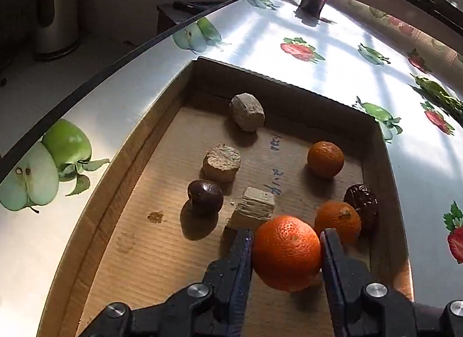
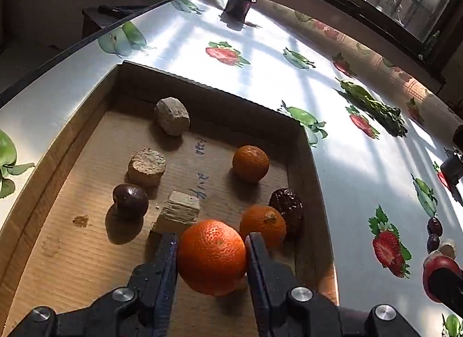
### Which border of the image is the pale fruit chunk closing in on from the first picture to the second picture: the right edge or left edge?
left edge

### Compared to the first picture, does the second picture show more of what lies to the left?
no

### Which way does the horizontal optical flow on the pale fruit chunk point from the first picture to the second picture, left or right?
left

